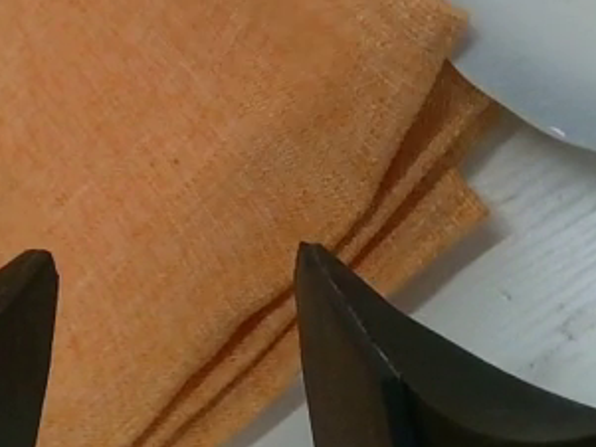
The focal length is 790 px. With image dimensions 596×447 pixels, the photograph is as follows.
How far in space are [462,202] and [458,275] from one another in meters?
0.02

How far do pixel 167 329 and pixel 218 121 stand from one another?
0.238ft

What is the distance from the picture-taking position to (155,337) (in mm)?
261

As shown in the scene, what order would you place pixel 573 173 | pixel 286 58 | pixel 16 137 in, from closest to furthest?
pixel 573 173 → pixel 286 58 → pixel 16 137

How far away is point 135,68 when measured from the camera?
0.962 feet

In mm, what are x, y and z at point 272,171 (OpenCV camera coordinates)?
(-9, -17, 250)

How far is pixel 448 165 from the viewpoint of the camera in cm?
23.1

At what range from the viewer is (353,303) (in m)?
0.11

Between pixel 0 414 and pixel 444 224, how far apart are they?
0.15m

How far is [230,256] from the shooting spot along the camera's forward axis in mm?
252

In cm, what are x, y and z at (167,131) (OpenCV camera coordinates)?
(-4.7, -3.3, 27.9)

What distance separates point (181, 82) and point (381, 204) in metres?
0.09

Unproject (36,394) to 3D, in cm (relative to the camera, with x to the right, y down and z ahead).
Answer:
(-4.2, 2.8, 12.5)

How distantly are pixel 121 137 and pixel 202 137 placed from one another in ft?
0.12

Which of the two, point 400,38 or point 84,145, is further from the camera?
point 84,145

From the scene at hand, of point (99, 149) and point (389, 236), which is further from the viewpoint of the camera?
point (99, 149)

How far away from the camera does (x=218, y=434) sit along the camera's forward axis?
0.25 m

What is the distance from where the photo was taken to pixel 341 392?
0.319 ft

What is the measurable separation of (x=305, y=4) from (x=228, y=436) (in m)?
0.14

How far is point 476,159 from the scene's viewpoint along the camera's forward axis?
23.4 cm

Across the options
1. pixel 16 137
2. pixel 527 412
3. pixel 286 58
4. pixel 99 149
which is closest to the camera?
pixel 527 412

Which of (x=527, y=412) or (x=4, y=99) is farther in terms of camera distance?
(x=4, y=99)

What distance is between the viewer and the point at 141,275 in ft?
0.89
